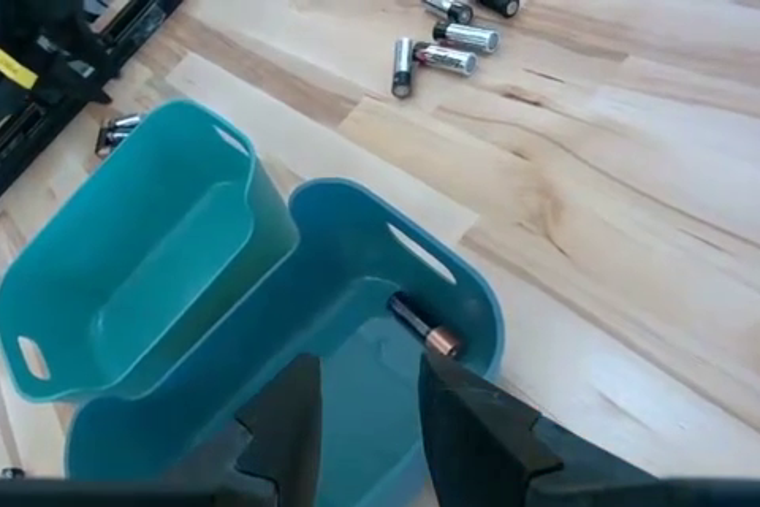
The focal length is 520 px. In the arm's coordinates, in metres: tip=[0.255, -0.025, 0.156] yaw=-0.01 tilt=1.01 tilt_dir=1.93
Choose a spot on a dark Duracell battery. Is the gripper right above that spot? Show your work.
Dark Duracell battery: at (434, 331)
Going straight down, the gripper lands at: (515, 498)
Gap right in the image ≈ -0.022 m
Gap up in the image ≈ 0.082 m
Image right, in the arm's axes = (cos(yaw), sin(yaw)) = (cos(-0.01), sin(-0.01)) = (1.000, -0.010)
Image up, in the arm's axes = (-sin(yaw), cos(yaw)) = (0.010, 1.000)
Move = gap right · image right + gap up · image up = -0.022 · (1.000, -0.010) + 0.082 · (0.010, 1.000) = (-0.021, 0.082) m
Goal = tip + move = (0.255, -0.025) + (-0.021, 0.082) = (0.234, 0.057) m
Length of the move = √((-0.021)² + 0.082²) = 0.085 m
Lined up (within 0.02 m)? 0.085 ≥ 0.02, so no
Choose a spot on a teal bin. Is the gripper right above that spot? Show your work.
Teal bin: at (171, 230)
Going straight down, the gripper lands at: (515, 498)
Gap right in the image ≈ -0.225 m
Gap up in the image ≈ 0.221 m
Image right, in the arm's axes = (cos(yaw), sin(yaw)) = (cos(-0.01), sin(-0.01)) = (1.000, -0.010)
Image up, in the arm's axes = (-sin(yaw), cos(yaw)) = (0.010, 1.000)
Move = gap right · image right + gap up · image up = -0.225 · (1.000, -0.010) + 0.221 · (0.010, 1.000) = (-0.223, 0.223) m
Goal = tip + move = (0.255, -0.025) + (-0.223, 0.223) = (0.032, 0.198) m
Length of the move = √((-0.223)² + 0.223²) = 0.315 m
Lined up (within 0.02 m)? 0.315 ≥ 0.02, so no
